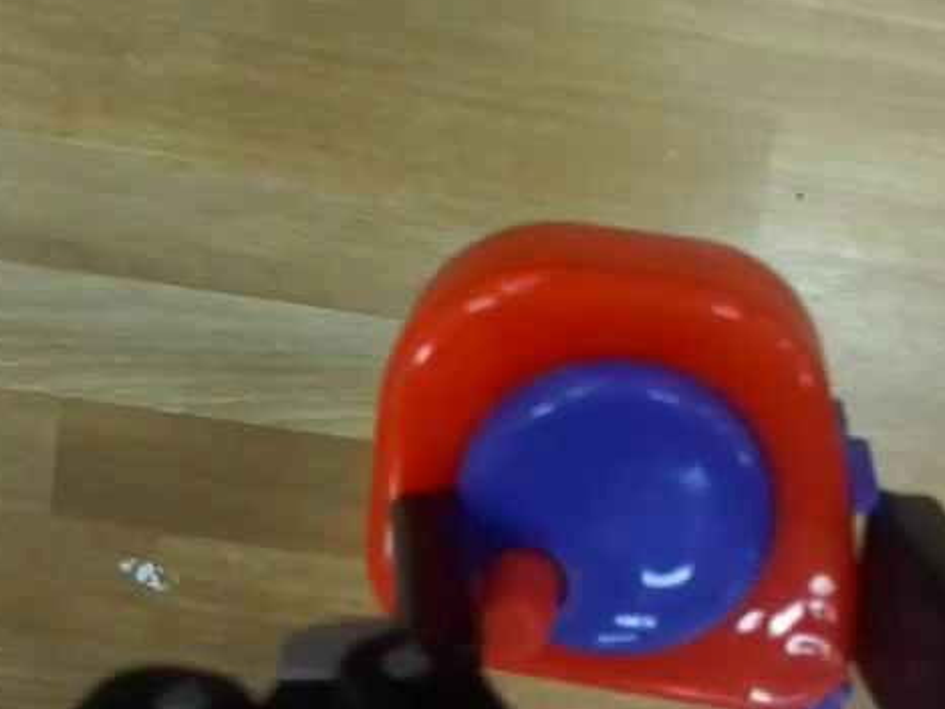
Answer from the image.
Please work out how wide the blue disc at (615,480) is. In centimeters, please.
3.4cm
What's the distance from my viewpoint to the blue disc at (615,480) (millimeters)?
157mm
